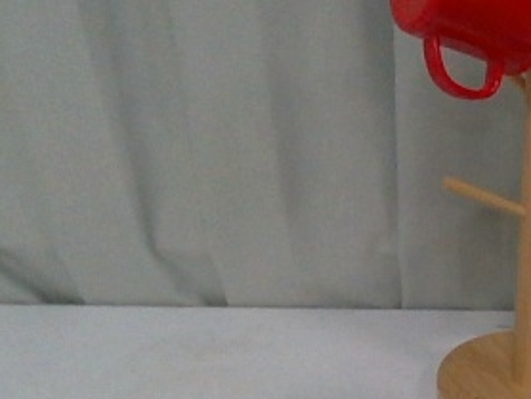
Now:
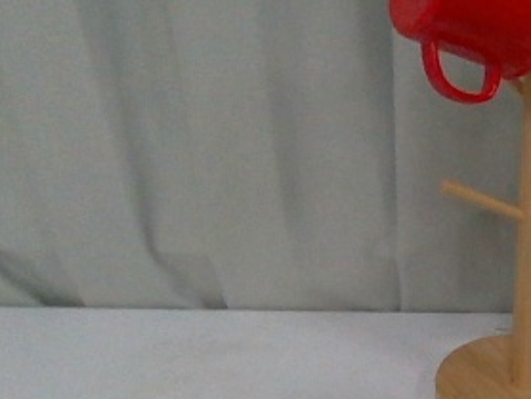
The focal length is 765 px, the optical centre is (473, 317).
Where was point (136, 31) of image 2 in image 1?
[136, 27]
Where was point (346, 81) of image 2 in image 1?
[347, 77]
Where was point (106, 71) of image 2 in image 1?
[106, 68]
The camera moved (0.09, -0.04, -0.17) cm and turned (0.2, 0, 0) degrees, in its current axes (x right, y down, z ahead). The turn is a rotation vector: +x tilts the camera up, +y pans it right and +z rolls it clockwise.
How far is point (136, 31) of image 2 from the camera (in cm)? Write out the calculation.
In image 1: (136, 27)
Lens distortion: small
With the camera's turn undone = (136, 27) rotated by (-0.2, 0, 0) degrees = (136, 30)
Shift in y = 30 - 31 = -1 px, too small to triangulate
Estimated depth ≈ 49.3 cm
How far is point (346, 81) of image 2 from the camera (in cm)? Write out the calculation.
In image 1: (347, 77)
Lens distortion: small
With the camera's turn undone = (347, 77) rotated by (-0.2, 0, 0) degrees = (347, 80)
Shift in x = 347 - 346 = 1 px, too small to triangulate
Estimated depth ≈ 51.3 cm
